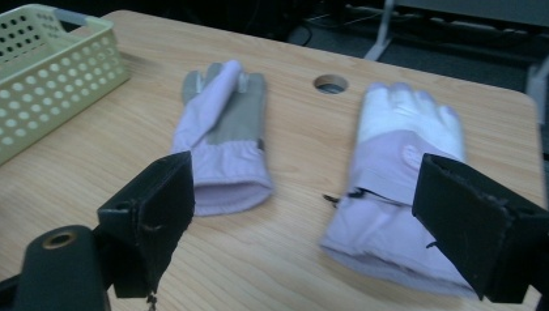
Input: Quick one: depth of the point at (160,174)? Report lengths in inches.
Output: Approximately 3.0 in.
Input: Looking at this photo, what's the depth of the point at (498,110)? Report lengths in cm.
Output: The depth is 35.4 cm.
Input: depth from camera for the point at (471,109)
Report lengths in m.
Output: 0.357 m from the camera.
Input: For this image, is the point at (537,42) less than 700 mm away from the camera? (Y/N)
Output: N
